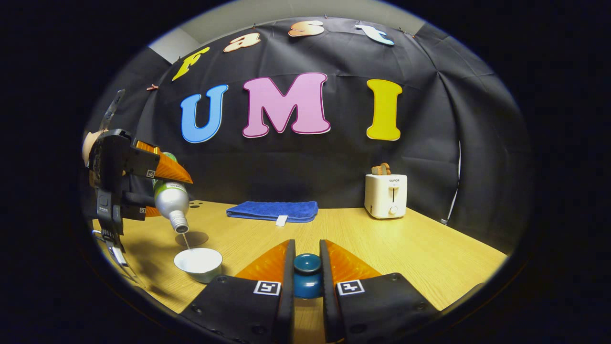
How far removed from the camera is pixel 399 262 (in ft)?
0.705

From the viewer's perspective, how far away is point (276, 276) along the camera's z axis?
0.252ft

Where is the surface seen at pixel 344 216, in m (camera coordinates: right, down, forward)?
(0.151, 0.180, 0.576)

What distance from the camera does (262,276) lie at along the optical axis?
75mm

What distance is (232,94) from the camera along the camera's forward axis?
22.95 inches

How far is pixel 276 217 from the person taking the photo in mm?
545

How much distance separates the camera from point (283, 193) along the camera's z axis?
0.701m

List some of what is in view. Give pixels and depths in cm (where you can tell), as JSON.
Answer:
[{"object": "white teacup", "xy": [198, 263]}, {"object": "dark teal lid", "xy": [307, 274], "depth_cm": 9.2}]

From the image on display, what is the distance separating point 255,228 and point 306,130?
46.9cm

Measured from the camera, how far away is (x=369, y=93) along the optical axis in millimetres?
529

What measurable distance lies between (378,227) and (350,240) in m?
0.129

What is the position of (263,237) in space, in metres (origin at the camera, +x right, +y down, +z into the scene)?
(-0.121, 0.195, 0.384)

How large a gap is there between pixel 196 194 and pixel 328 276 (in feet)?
3.146

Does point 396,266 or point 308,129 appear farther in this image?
point 308,129

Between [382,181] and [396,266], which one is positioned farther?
[382,181]

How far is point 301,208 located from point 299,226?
0.150 metres

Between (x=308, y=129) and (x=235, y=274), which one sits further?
(x=308, y=129)

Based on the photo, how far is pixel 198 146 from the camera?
0.655 meters
